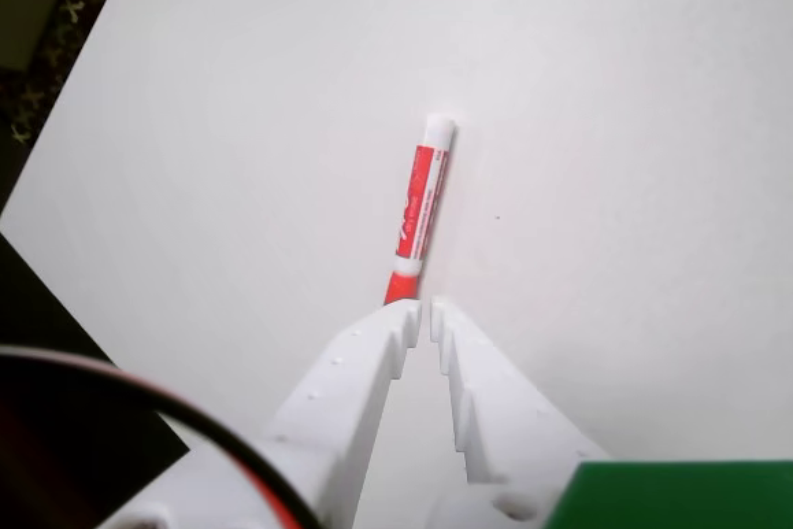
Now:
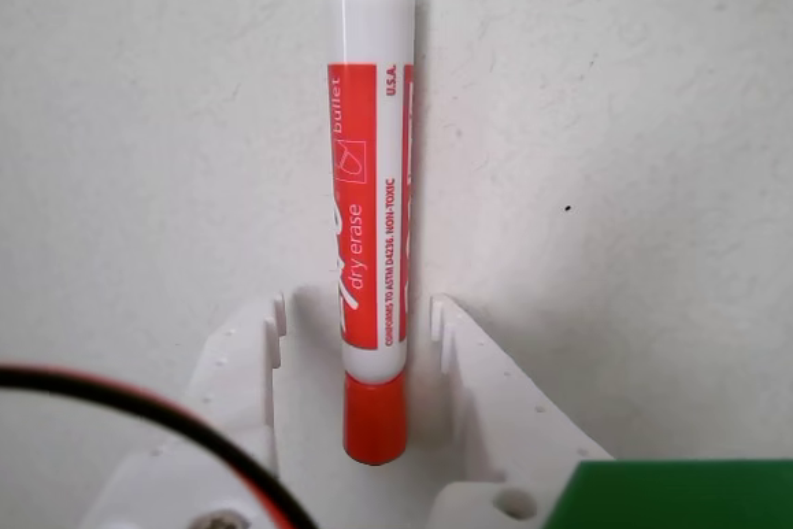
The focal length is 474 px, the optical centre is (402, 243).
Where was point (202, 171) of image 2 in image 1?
[344, 181]
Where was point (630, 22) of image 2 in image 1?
[540, 153]
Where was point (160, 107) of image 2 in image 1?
[334, 149]
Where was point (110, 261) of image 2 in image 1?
[285, 216]
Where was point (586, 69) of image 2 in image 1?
[520, 168]
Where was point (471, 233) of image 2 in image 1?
[461, 231]
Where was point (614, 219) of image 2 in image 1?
[525, 235]
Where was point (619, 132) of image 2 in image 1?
[531, 196]
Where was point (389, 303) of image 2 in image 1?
[418, 250]
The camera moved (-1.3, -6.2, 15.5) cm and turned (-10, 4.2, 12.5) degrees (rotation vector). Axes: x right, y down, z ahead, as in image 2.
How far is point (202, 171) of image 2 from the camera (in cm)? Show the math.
Match in image 1: (344, 181)
Lens distortion: small
Without the rotation = (344, 181) rotated by (10, -4.2, -12.5) degrees = (284, 112)
Shift in x = 284 - 202 = 82 px
Pixels from centre = 284 - 402 = -118 px
Depth = (focal length · move right - pixels from centre · move ahead) / shift = (474 · (-1.3) - (-118) · 15.5) / 82 = (-616.2 - (-1829)) / 82 = 1212.8 / 82 = 14.8 cm
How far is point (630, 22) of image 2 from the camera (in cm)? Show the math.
Match in image 1: (540, 153)
Lens distortion: small
Without the rotation = (540, 153) rotated by (10, -4.2, -12.5) degrees = (477, 41)
Shift in x = 477 - 630 = -153 px
Pixels from centre = 477 - 402 = 75 px
Depth = (focal length · move right - pixels from centre · move ahead) / shift = (474 · (-1.3) - 75 · 15.5) / (-153) = (-616.2 - 1162.5) / (-153) = -1778.7 / (-153) = 11.6 cm
